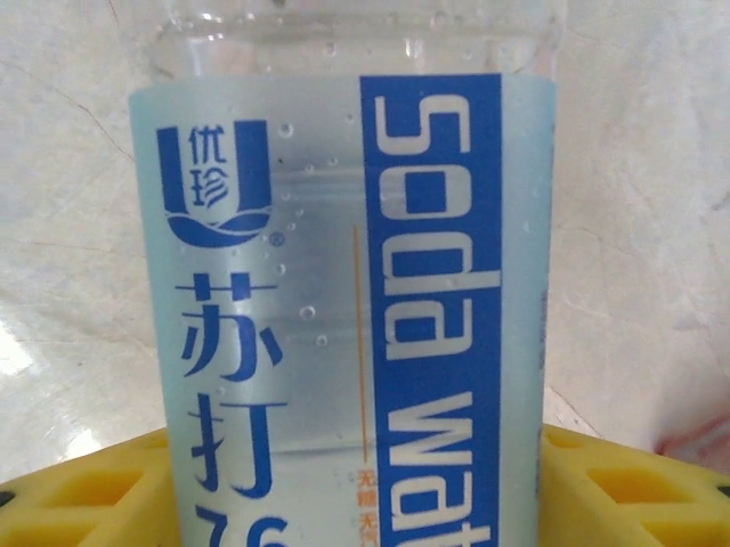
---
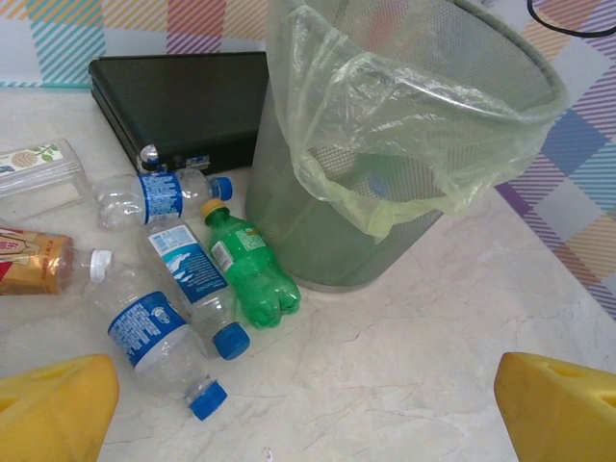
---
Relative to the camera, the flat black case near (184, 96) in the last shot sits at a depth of 507 mm.
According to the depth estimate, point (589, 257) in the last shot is 684 mm from the camera.
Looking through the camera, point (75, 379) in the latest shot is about 77 mm away.
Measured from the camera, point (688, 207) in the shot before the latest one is 139 mm away.
